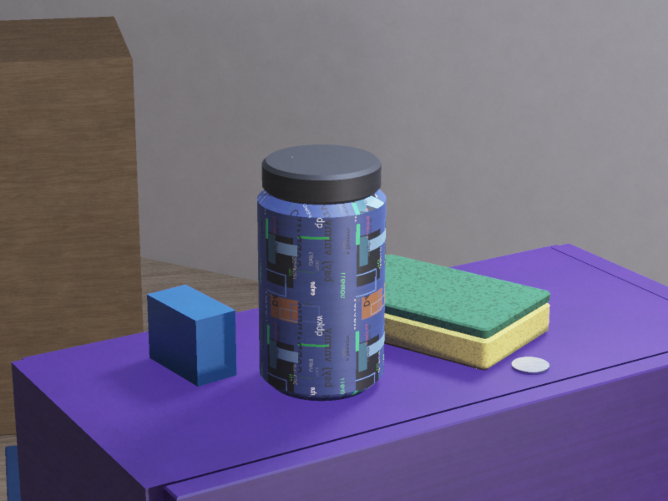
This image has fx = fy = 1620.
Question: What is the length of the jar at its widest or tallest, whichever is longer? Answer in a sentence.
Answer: It comes to about 12.9 centimeters.

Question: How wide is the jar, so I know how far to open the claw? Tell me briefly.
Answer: Approximately 6.3 centimeters.

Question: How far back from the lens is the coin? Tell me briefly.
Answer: 85.5 centimeters or so.

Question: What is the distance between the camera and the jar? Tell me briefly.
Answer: Maybe 78.8 centimeters.

